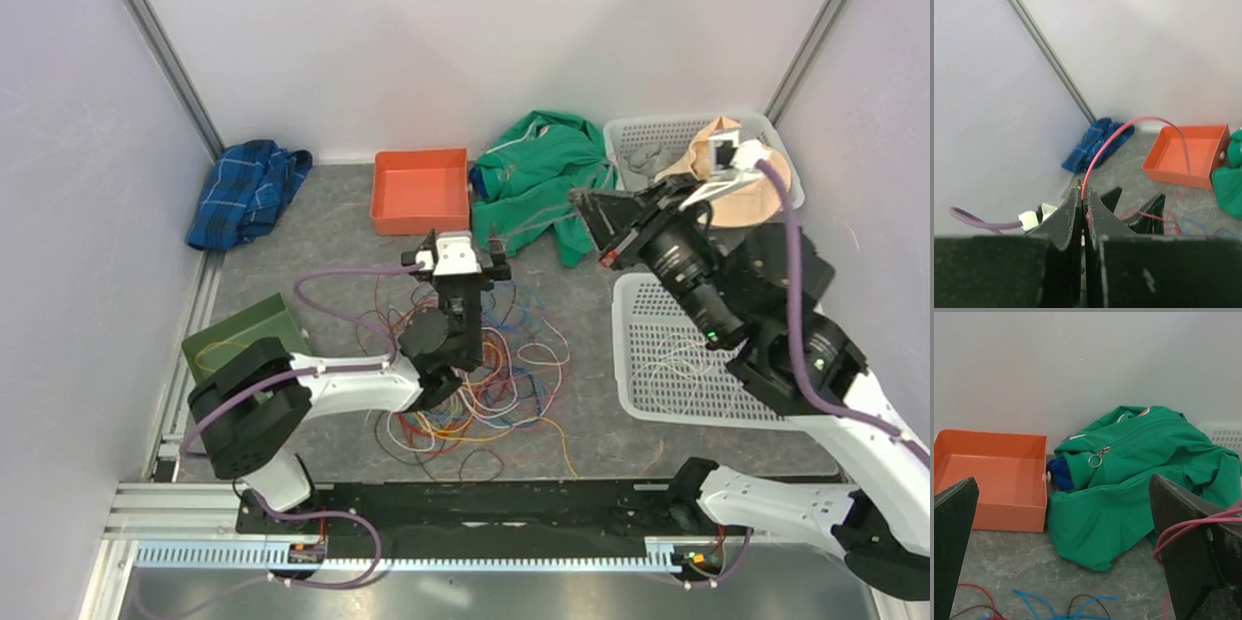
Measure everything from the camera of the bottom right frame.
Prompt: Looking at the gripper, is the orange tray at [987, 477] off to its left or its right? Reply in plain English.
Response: For the orange tray at [987, 477], it's left.

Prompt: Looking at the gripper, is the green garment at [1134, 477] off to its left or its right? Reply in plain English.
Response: For the green garment at [1134, 477], it's right.

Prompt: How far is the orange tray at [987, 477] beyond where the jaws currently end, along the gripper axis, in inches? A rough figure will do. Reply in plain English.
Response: 9 inches forward.

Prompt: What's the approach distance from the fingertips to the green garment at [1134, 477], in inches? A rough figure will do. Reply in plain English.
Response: Close to 7 inches.

